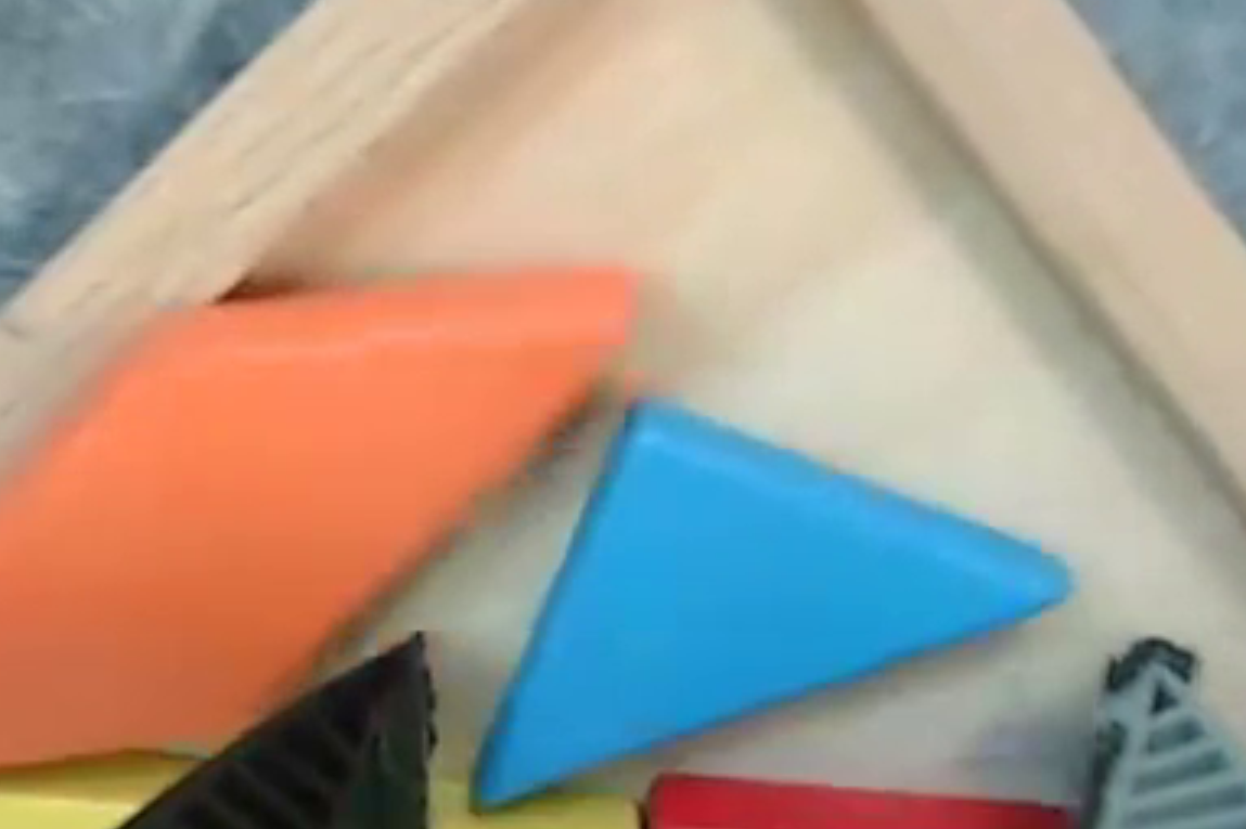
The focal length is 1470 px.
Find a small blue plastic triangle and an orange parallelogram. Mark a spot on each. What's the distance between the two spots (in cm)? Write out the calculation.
Small blue plastic triangle: pixel (730, 590), depth ≈ 10.7 cm
Orange parallelogram: pixel (213, 512), depth ≈ 10.7 cm
Gap in the image plane ≈ 3.8 cm
Depth gap = 10.7 - 10.7 = 0.0 cm
Straight-line distance = √(gap in the image plane² + depth gap²) = √(3.8² + 0.0²) = 3.8 cm
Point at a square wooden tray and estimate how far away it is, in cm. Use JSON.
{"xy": [375, 56], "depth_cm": 9.7}
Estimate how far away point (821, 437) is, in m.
0.110
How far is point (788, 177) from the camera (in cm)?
10.4
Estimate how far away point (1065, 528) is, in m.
0.110
